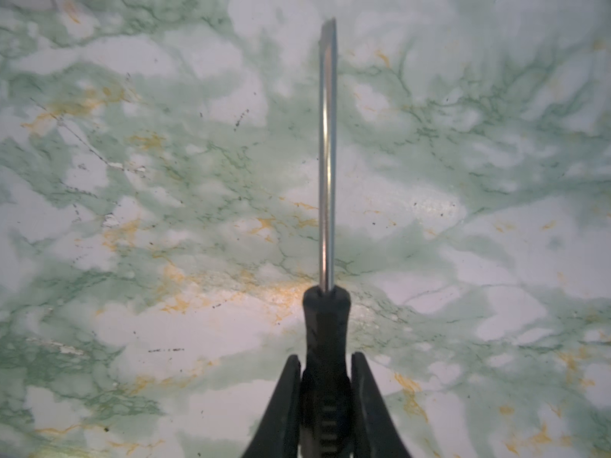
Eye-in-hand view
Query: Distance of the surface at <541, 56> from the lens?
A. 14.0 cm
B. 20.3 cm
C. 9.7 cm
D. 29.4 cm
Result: A
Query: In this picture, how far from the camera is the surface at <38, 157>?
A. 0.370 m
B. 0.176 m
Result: B
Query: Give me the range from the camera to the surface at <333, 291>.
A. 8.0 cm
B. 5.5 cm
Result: A
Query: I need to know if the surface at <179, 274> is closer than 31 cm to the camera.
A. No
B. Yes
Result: B
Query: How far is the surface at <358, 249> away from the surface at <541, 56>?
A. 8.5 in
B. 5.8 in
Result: B
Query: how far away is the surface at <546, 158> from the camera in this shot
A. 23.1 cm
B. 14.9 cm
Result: B
